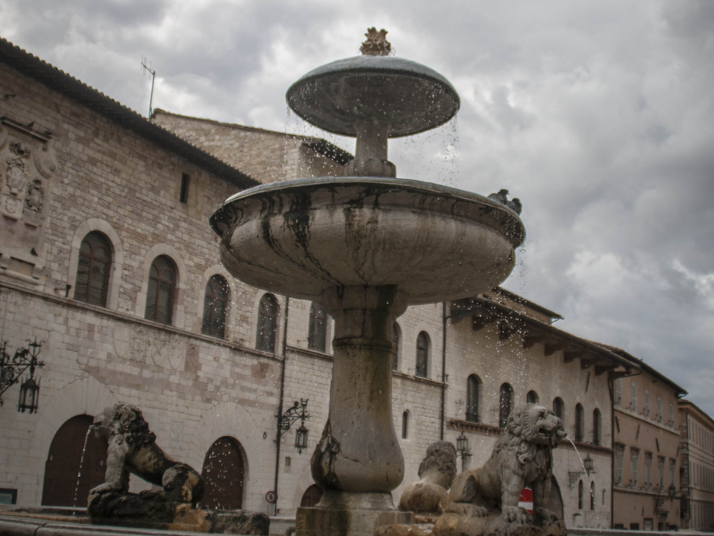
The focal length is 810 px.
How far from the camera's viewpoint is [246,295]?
18.8 m

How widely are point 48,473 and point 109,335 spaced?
2642 millimetres

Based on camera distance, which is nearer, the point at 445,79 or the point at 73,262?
the point at 445,79

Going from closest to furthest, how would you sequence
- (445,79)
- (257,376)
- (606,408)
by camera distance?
1. (445,79)
2. (257,376)
3. (606,408)

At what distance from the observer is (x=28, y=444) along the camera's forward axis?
1364cm

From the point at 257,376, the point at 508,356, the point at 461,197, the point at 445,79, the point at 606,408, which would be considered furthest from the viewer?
the point at 606,408

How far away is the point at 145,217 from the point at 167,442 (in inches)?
178

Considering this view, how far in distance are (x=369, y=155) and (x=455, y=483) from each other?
291 centimetres

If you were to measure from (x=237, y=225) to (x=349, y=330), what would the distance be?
1.15 meters

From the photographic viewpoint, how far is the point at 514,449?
4987mm

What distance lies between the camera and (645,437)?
40.2 meters

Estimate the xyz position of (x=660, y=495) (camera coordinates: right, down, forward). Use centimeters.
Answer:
(1546, 1155, 4127)

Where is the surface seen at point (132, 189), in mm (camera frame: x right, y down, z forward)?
(-4499, -1585, 16183)

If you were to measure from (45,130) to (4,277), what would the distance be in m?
2.83

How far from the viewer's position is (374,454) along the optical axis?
5669 mm

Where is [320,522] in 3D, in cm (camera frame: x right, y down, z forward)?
(-25, 173, 556)

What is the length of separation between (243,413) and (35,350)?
5557mm

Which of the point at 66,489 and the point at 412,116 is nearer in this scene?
the point at 412,116

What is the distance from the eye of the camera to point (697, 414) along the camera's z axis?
56.4 metres

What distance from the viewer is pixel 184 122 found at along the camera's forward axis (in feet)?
76.5

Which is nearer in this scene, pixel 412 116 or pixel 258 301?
pixel 412 116

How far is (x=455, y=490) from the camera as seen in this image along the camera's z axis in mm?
5537

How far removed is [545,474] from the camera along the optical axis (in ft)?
16.6
